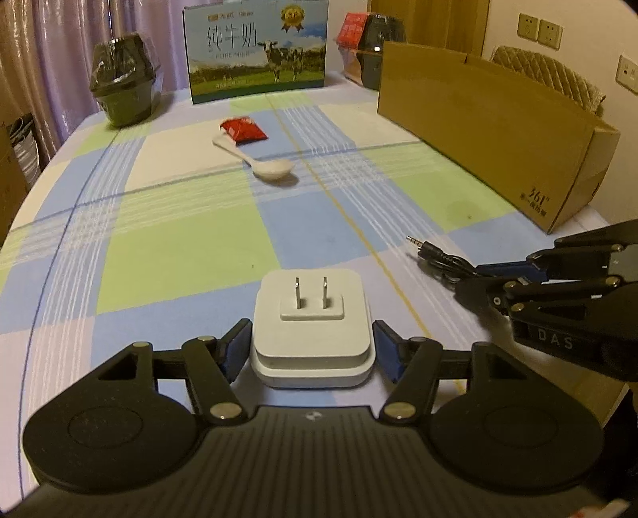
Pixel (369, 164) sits 33 cm from the camera.
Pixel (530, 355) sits 16 cm from the camera.
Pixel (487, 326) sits 18 cm from the camera.
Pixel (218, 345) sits 11 cm from the camera.
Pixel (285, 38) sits 45 cm from the camera.
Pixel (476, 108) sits 27 cm from the camera.
